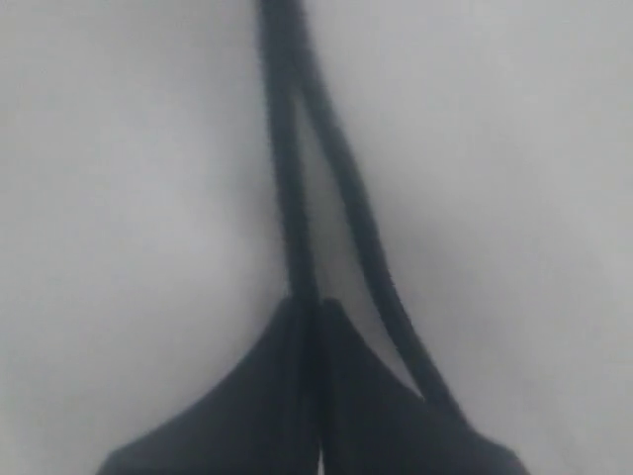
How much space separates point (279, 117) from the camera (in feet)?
0.399

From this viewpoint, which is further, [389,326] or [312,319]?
[389,326]

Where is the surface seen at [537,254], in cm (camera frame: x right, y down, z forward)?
(5.7, 1.0, 12.5)

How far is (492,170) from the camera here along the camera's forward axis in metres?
0.123

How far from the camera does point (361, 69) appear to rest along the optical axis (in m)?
0.120

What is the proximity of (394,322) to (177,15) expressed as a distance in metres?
0.093

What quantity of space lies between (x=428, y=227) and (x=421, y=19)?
5.1cm

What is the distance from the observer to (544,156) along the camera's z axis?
124 millimetres

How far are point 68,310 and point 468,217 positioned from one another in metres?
0.102

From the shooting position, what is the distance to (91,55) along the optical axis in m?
0.117

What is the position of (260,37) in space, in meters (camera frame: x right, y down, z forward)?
(-0.013, -0.044, 0.120)

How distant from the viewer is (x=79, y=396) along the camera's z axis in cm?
12.2

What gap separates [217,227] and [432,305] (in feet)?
0.191

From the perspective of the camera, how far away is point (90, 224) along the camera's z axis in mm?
120

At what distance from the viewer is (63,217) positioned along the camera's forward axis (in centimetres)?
11.9

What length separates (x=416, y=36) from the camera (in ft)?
0.393

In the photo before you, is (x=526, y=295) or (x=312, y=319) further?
(x=526, y=295)

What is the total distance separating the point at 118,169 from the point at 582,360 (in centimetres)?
12.7

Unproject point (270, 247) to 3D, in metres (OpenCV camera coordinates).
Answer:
(-0.011, 0.008, 0.123)

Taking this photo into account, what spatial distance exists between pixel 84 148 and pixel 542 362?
12.7 cm

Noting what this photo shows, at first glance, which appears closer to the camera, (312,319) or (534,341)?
(312,319)
